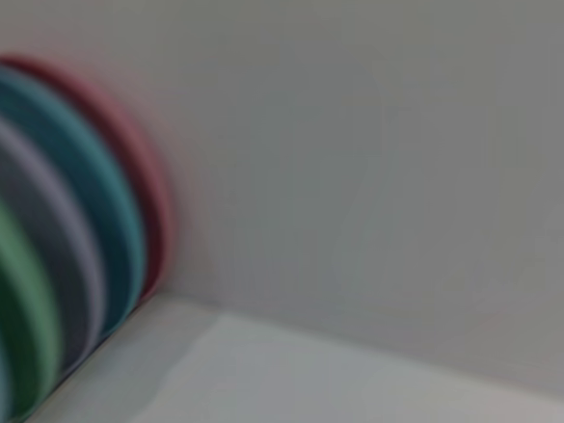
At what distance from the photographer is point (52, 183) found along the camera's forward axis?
31.0cm

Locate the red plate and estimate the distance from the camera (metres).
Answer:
(136, 174), 0.353 metres

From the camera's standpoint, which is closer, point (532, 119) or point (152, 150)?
point (532, 119)

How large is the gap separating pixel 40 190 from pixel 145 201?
67 mm

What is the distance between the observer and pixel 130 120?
1.173 feet

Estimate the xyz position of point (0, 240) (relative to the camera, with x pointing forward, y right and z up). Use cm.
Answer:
(27.9, -13.3, -1.4)

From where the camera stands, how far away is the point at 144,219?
0.36 meters

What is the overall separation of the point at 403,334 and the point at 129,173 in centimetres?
19.3

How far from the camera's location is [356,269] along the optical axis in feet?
1.14

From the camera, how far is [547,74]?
0.842ft

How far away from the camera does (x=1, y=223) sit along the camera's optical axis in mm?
284

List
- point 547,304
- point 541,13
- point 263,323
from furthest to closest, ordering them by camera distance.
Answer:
point 263,323
point 547,304
point 541,13

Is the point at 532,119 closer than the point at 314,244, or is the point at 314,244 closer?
the point at 532,119

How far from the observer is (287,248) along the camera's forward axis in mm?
359

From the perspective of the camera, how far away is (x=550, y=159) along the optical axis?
27.4cm

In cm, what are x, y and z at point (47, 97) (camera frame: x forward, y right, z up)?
(33.6, -13.3, 6.5)

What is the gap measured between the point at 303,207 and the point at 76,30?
0.540 feet

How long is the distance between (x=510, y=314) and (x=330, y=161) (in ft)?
0.43
